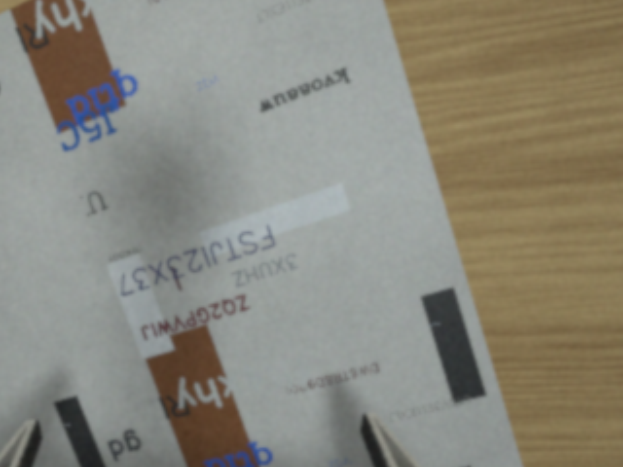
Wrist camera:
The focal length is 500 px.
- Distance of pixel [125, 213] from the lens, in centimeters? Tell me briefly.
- Pixel [125, 213] is at a depth of 17.9 cm.
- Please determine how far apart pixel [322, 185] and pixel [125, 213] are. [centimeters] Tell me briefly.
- Pixel [322, 185] and pixel [125, 213] sit about 7.2 cm from each other.
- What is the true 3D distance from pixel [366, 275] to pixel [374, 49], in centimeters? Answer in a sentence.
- The segment joining pixel [366, 275] and pixel [374, 49] has a length of 7.6 cm.
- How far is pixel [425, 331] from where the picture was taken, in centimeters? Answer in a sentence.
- As far as I can tell, pixel [425, 331] is 19.0 cm from the camera.
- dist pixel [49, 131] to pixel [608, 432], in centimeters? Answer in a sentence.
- A string stretched from pixel [49, 131] to pixel [608, 432] would measure 22.6 cm.
